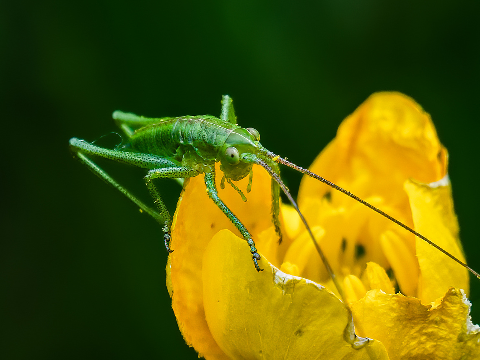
Query: From this vantage point, how far off is the yellow petal near 192,250?
Options: 2.5 in | 0.3 in | 1.2 in | 0.6 in
Result: 2.5 in
